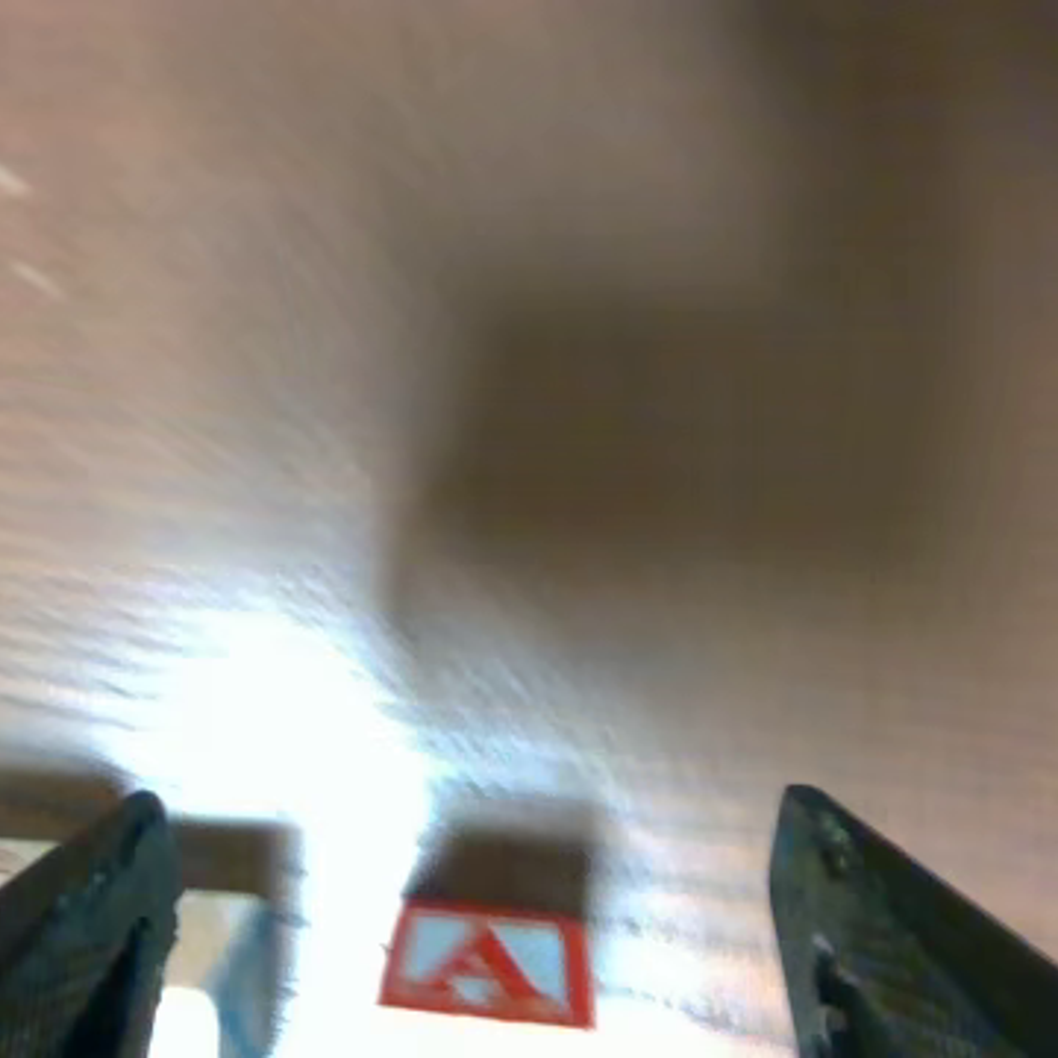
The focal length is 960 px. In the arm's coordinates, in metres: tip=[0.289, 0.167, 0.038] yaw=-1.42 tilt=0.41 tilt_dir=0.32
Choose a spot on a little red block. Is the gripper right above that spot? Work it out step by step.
Little red block: at (480, 959)
Going straight down, the gripper lands at: (481, 742)
Error right in the image ≈ 0.001 m
Error up in the image ≈ -0.028 m
Image right, in the arm's axes = (cos(yaw), sin(yaw)) = (cos(-1.42), sin(-1.42)) = (0.150, -0.989)
Image up, in the arm's axes = (-sin(yaw), cos(yaw)) = (0.989, 0.150)
Move = error right × image right + error up × image up = 0.001 × (0.150, -0.989) + (-0.028) × (0.989, 0.150) = (-0.028, -0.005) m
Goal = tip + move = (0.289, 0.167) + (-0.028, -0.005) = (0.261, 0.162) m
Length of the move = √((-0.028)² + (-0.005)²) = 0.028 m
Lined up (within 0.02 m)? 0.028 ≥ 0.02, so no
